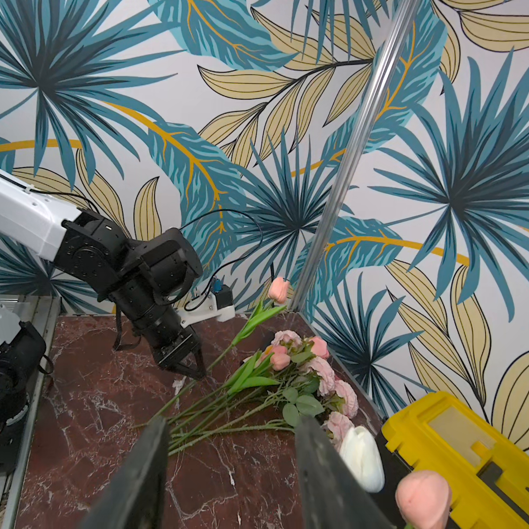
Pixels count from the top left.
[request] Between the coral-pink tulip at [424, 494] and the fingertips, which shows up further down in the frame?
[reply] The coral-pink tulip at [424, 494].
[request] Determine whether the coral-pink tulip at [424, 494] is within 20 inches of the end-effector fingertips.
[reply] Yes.
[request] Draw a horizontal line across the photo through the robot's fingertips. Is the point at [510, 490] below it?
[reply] Yes.
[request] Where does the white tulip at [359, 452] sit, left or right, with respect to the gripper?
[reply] Right.
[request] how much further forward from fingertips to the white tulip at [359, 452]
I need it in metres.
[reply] 0.091 metres.
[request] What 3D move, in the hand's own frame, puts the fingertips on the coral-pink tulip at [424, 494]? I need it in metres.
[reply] 0.146 metres to the right, then 0.162 metres down, then 0.067 metres forward.
